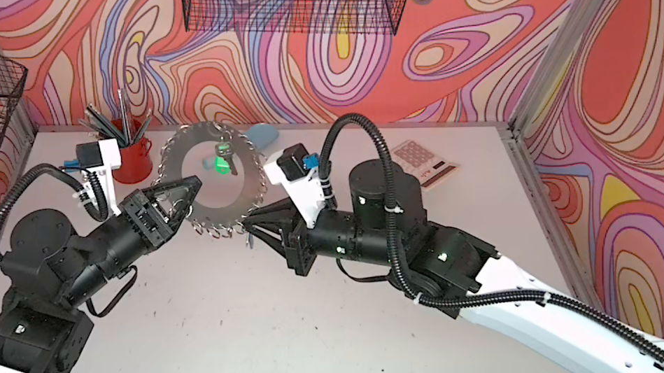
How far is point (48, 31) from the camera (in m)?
1.079
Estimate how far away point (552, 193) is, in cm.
116.8
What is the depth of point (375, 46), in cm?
113.0
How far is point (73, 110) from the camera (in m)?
1.244
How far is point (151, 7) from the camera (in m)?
1.045
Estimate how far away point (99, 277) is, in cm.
55.3
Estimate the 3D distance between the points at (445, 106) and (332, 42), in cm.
35.1
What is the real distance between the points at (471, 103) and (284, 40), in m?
0.500
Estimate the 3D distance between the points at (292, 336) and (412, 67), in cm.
66.1
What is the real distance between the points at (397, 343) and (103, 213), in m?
0.594
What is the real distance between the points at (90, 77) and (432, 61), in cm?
77.8
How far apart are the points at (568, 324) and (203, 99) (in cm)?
91.7
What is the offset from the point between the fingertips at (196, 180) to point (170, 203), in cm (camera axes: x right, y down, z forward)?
-3.0, 2.7, -1.8
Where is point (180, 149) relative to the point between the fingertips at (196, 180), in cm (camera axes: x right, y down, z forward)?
-2.2, -4.0, 1.2
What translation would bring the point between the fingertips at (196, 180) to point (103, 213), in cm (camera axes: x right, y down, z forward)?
-9.2, 3.4, -8.2
